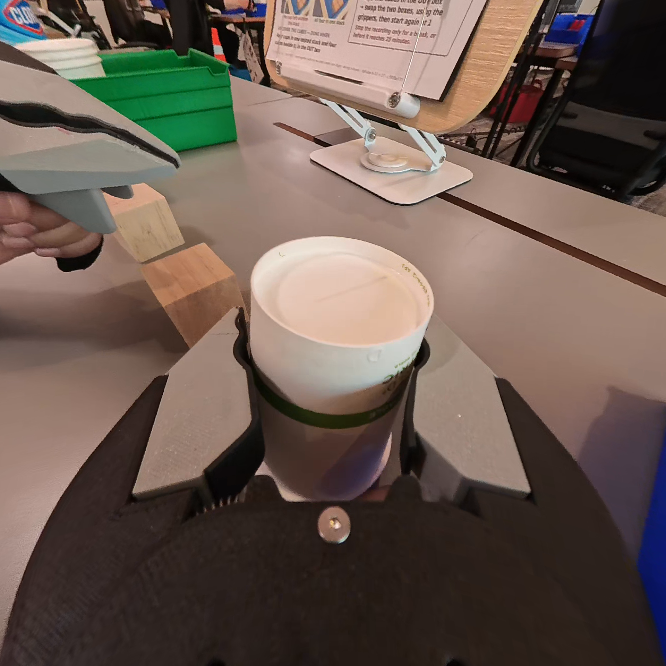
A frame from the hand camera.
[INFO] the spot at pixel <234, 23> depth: 337cm.
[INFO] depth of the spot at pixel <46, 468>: 16cm.
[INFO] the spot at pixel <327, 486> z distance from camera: 12cm.
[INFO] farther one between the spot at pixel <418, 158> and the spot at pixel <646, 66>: The spot at pixel <646, 66>.
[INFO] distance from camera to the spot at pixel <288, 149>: 49cm.
